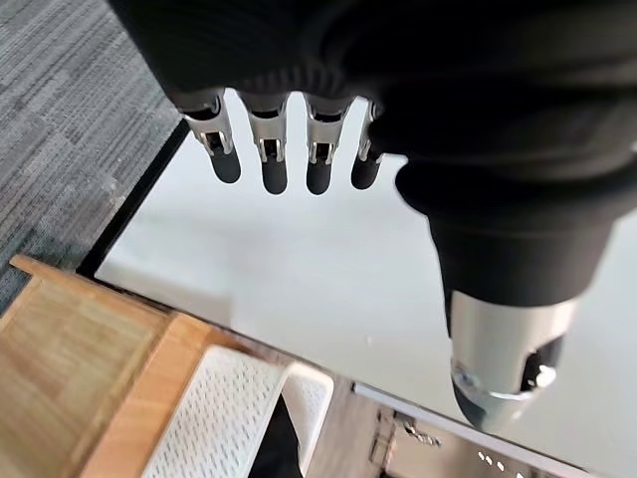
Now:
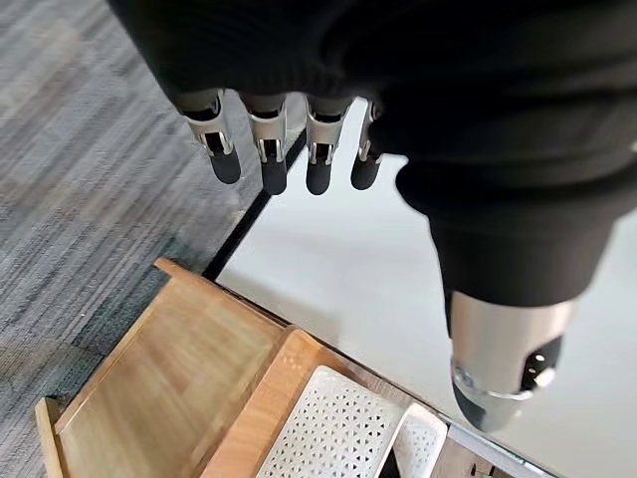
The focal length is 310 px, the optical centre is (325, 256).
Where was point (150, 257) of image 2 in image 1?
[4, 255]
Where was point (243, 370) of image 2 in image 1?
[124, 364]
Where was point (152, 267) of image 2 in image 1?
[8, 267]
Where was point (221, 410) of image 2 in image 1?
[101, 407]
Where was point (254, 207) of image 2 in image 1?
[136, 193]
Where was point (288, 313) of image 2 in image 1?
[181, 302]
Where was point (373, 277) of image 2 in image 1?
[266, 258]
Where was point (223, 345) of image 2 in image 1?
[100, 341]
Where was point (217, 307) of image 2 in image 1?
[91, 303]
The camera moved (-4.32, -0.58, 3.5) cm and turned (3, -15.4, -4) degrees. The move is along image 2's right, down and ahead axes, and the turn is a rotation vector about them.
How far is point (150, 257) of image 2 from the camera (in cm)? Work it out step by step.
In image 1: (4, 255)
Lens distortion: small
Corrected for the turn = (4, 255) rotated by (-3, 15.4, 4) degrees = (142, 254)
Disparity in x = 142 - 150 = -8 px, too small to triangulate
Depth by eye ≈ 70.5 cm
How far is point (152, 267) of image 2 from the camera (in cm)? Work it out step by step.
In image 1: (8, 267)
Lens distortion: small
Corrected for the turn = (8, 267) rotated by (-3, 15.4, 4) degrees = (143, 264)
Disparity in x = 143 - 152 = -9 px, too small to triangulate
Depth by eye ≈ 71.0 cm
